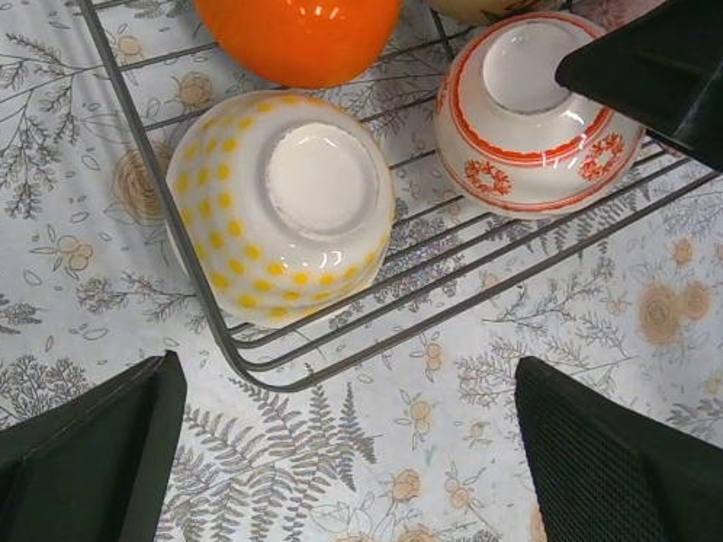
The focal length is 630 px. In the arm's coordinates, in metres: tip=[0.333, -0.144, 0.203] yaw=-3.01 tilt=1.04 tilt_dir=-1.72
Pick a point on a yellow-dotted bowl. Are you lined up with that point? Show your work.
Yellow-dotted bowl: pixel (280, 172)
Spot straight below the gripper: (194, 355)
Offset right in the picture: about 0.019 m
Offset up in the picture: about 0.078 m
Picture right, in the arm's axes = (cos(yaw), sin(yaw)) = (cos(-3.01), sin(-3.01)) = (-0.991, -0.131)
Picture up, in the arm's axes = (-sin(yaw), cos(yaw)) = (0.131, -0.991)
Move = offset right * picture right + offset up * picture up = 0.019 * (-0.991, -0.131) + 0.078 * (0.131, -0.991) = (-0.009, -0.080) m
Goal = tip + move = (0.333, -0.144) + (-0.009, -0.080) = (0.324, -0.224) m
Distance to move = sqrt((-0.009)^2 + (-0.080)^2) = 0.081 m
Lined up (within 0.02 m)? 0.081 >= 0.02, so no
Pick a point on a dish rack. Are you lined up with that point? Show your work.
Dish rack: pixel (481, 244)
Spot straight below the gripper: (194, 355)
Offset right in the picture: about 0.179 m
Offset up in the picture: about 0.070 m
Picture right, in the arm's axes = (cos(yaw), sin(yaw)) = (cos(-3.01), sin(-3.01)) = (-0.991, -0.131)
Picture up, in the arm's axes = (-sin(yaw), cos(yaw)) = (0.131, -0.991)
Move = offset right * picture right + offset up * picture up = 0.179 * (-0.991, -0.131) + 0.070 * (0.131, -0.991) = (-0.168, -0.093) m
Goal = tip + move = (0.333, -0.144) + (-0.168, -0.093) = (0.165, -0.237) m
Distance to move = sqrt((-0.168)^2 + (-0.093)^2) = 0.192 m
Lined up (within 0.02 m)? 0.192 >= 0.02, so no
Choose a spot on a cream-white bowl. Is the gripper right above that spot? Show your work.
Cream-white bowl: pixel (537, 147)
Spot straight below the gripper: (194, 355)
Offset right in the picture: about 0.141 m
Offset up in the picture: about 0.099 m
Picture right, in the arm's axes = (cos(yaw), sin(yaw)) = (cos(-3.01), sin(-3.01)) = (-0.991, -0.131)
Picture up, in the arm's axes = (-sin(yaw), cos(yaw)) = (0.131, -0.991)
Move = offset right * picture right + offset up * picture up = 0.141 * (-0.991, -0.131) + 0.099 * (0.131, -0.991) = (-0.127, -0.117) m
Goal = tip + move = (0.333, -0.144) + (-0.127, -0.117) = (0.206, -0.261) m
Distance to move = sqrt((-0.127)^2 + (-0.117)^2) = 0.173 m
Lined up (within 0.02 m)? 0.173 >= 0.02, so no
